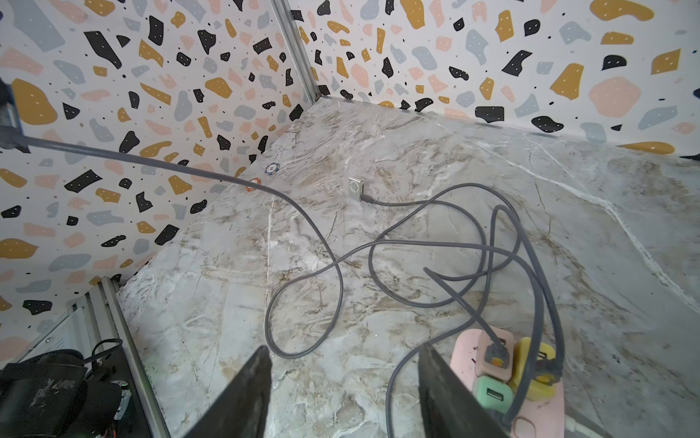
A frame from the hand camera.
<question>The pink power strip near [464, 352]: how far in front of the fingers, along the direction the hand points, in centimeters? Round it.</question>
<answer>The gripper's remaining advance to be level with the pink power strip near [464, 352] is 12 cm.</answer>
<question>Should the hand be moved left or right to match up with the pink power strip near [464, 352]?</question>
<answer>Relative to the end effector, the pink power strip near [464, 352] falls on the right.</answer>
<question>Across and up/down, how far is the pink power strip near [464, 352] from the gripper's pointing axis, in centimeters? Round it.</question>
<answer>To line the gripper up with the pink power strip near [464, 352] in its own frame, it should move 13 cm right and 16 cm down.</answer>
